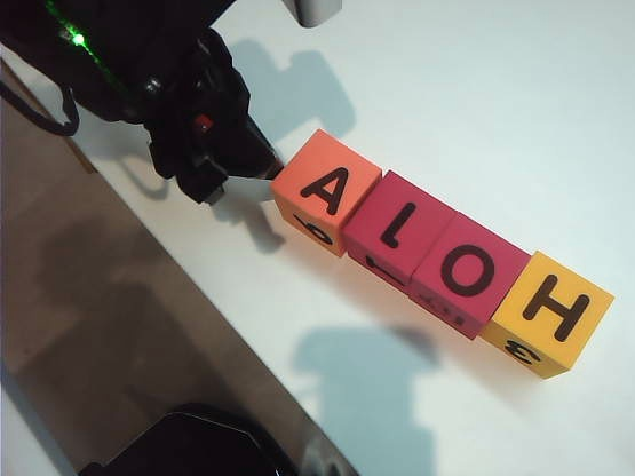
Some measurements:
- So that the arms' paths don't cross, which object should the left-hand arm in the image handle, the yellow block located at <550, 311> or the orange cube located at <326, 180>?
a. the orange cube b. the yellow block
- a.
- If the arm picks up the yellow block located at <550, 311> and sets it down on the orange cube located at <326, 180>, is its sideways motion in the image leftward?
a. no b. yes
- b.
